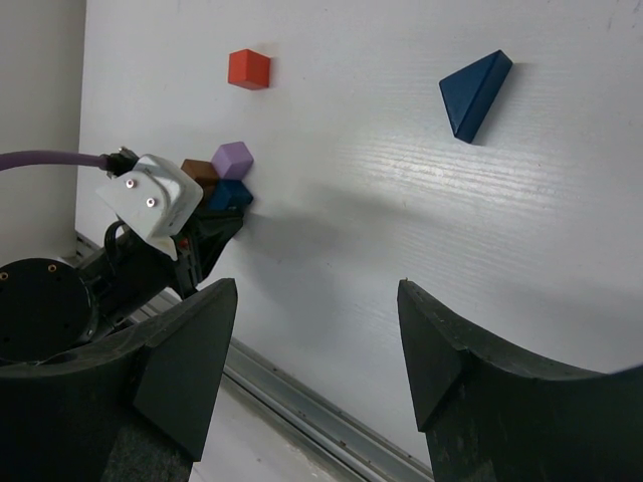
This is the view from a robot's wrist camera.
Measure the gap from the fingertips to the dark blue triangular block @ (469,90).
roughly 176 millimetres
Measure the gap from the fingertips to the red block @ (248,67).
roughly 303 millimetres
